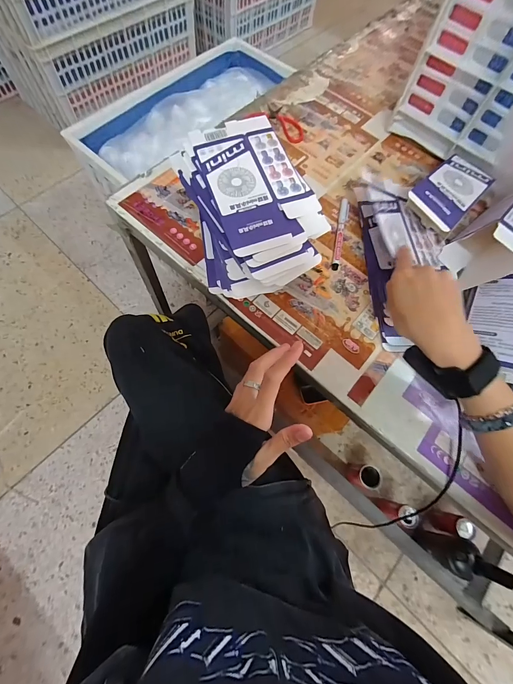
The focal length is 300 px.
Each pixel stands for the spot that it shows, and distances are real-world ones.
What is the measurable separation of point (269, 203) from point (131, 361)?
31.4cm

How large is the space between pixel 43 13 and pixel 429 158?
1461 millimetres

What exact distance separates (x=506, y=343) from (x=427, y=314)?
4.83 inches

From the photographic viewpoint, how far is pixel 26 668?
80.3cm

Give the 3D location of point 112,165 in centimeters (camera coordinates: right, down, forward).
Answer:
(-47.6, -58.3, 94.1)

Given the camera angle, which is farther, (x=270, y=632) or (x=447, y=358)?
(x=447, y=358)

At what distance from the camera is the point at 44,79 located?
1150 mm

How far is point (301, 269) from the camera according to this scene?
391 millimetres

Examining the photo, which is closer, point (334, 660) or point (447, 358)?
point (334, 660)

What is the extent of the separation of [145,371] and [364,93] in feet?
2.34

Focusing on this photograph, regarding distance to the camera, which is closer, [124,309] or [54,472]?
[54,472]

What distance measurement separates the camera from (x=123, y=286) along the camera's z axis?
1.19 metres

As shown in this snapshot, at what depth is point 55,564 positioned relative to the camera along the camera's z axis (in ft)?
2.87

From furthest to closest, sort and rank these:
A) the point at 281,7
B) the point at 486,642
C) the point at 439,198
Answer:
the point at 281,7 → the point at 486,642 → the point at 439,198

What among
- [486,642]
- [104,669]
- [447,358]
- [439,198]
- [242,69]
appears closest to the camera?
[104,669]

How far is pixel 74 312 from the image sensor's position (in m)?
1.14

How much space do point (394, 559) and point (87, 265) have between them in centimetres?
151.3

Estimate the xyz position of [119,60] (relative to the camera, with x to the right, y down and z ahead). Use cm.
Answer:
(-63.0, -129.4, 129.6)

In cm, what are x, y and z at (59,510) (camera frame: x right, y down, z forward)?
(-61.9, 52.3, 92.2)

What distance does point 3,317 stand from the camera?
1100 mm

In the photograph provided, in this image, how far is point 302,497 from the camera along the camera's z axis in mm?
445

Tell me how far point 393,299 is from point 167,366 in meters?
0.34

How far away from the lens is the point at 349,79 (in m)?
0.64
